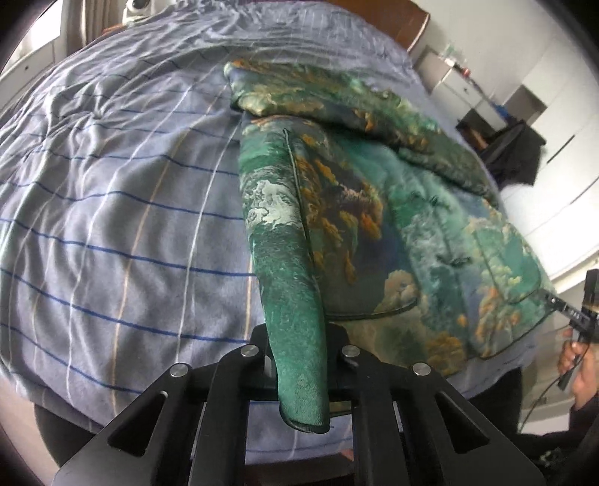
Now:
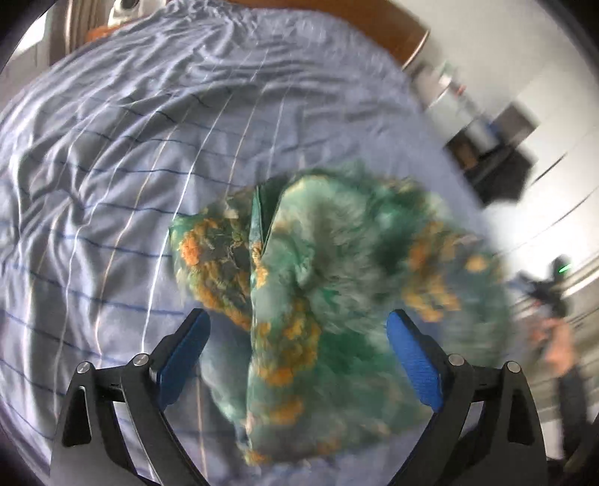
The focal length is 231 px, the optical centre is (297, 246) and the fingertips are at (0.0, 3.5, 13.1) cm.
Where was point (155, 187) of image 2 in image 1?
[159, 99]
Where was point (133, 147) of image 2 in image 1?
[146, 81]
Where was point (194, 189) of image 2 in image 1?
[189, 99]
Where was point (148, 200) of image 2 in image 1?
[153, 106]
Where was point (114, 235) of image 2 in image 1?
[122, 123]
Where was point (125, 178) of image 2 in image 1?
[137, 96]
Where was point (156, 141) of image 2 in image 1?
[164, 77]
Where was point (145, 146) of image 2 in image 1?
[156, 80]
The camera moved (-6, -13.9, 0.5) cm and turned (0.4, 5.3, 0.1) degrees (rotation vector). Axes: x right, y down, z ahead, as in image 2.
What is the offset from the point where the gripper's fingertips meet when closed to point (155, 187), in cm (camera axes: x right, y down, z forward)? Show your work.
Same point in image 1: (159, 99)
Lens distortion: too large to triangulate
Depth by eye ≈ 20.5 cm
Right of the camera ≈ -15.0 cm
Down from the camera ≈ -6.3 cm
From the fingertips = (right, down, depth) − fingertips = (-15.0, -6.3, 20.5) − (0.0, 3.5, 13.1) = (-15.0, -9.8, 7.4) cm
Between the fingers? no
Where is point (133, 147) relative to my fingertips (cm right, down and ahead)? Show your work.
Same point in image 1: (146, 81)
Lens distortion: too large to triangulate
Depth by eye ≈ 20.6 cm
Right of the camera ≈ -19.7 cm
Down from the camera ≈ -11.9 cm
From the fingertips = (right, down, depth) − fingertips = (-19.7, -11.9, 20.6) − (0.0, 3.5, 13.1) = (-19.7, -15.4, 7.5) cm
Between the fingers? no
